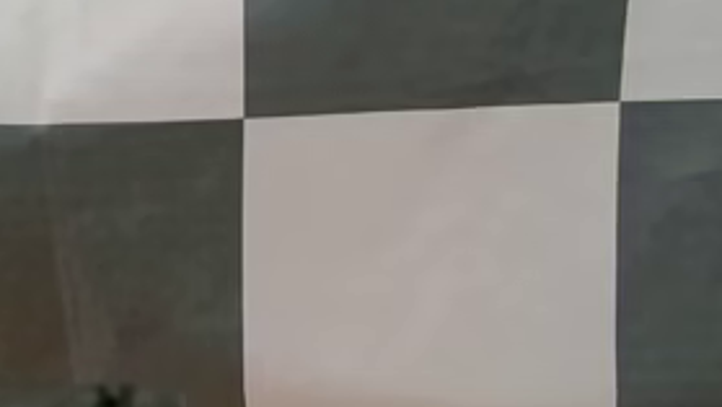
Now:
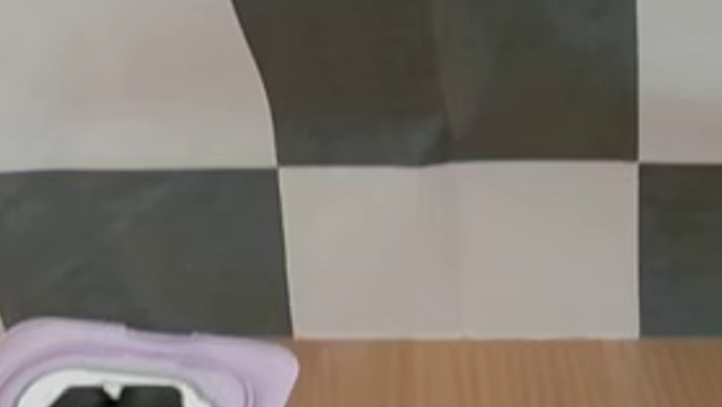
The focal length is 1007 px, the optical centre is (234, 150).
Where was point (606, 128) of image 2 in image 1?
out of view
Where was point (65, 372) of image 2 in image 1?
out of view
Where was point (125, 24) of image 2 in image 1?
out of view
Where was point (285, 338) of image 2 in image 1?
out of view
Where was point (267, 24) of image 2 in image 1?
out of view
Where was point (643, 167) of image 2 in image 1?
out of view
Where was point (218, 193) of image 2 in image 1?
out of view
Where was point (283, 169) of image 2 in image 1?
out of view
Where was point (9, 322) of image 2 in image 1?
out of view
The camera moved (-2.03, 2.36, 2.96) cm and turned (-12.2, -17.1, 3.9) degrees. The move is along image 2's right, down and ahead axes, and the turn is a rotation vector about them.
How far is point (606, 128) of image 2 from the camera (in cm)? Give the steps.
In image 1: out of view, so can't triangulate
Depth by eye ≈ 39.5 cm
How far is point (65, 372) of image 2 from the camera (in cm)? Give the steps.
In image 1: out of view, so can't triangulate
Depth by eye ≈ 33.3 cm
